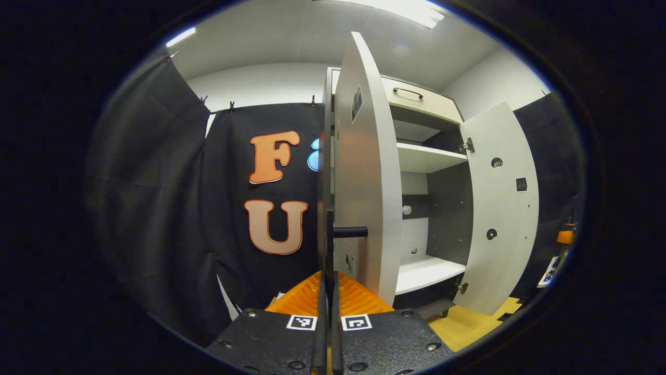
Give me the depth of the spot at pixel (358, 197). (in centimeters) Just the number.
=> 11.5
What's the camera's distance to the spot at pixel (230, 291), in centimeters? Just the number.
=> 26.9
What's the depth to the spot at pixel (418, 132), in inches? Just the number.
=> 9.2
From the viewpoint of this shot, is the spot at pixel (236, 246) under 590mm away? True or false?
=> true
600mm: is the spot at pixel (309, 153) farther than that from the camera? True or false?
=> false
